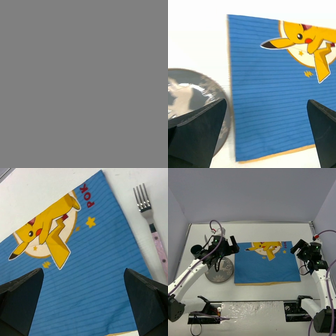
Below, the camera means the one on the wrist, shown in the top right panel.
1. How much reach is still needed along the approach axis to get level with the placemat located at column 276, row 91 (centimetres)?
Approx. 14.5 cm.
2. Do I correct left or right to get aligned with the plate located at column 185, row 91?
Hmm, left.
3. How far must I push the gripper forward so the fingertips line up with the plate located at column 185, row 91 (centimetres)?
Still 9.4 cm.
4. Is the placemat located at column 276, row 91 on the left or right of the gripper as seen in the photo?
Right, that's it.
